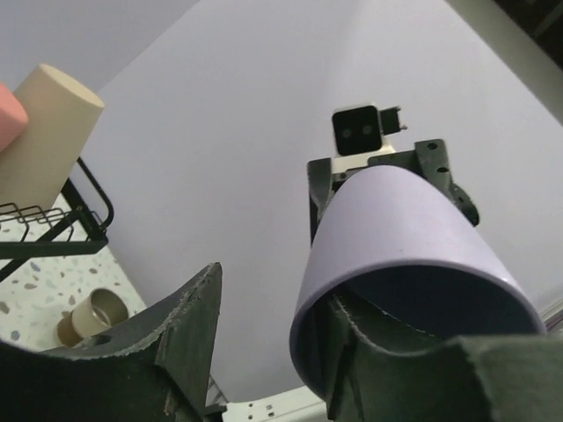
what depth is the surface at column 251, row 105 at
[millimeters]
798

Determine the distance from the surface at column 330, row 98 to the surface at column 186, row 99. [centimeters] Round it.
35

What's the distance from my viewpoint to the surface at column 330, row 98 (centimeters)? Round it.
76

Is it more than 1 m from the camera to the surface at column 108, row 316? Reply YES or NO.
NO

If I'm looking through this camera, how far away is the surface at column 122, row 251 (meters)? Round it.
0.84

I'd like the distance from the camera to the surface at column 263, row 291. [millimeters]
772

